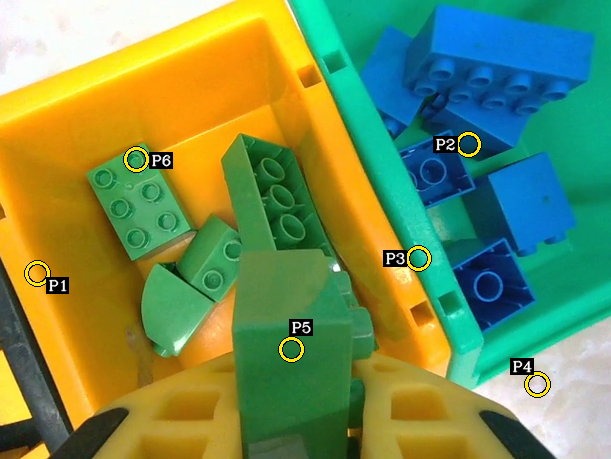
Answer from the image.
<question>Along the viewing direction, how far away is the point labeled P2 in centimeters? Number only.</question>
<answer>19.4</answer>
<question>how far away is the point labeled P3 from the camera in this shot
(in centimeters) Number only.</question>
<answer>12.5</answer>
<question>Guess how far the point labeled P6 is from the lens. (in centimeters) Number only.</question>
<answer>17.5</answer>
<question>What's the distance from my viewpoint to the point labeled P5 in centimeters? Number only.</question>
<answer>6.0</answer>
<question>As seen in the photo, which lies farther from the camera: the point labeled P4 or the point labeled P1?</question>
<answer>point labeled P4</answer>
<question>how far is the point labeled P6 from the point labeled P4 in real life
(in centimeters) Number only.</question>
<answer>24.2</answer>
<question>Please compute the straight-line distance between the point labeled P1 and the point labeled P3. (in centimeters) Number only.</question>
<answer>12.4</answer>
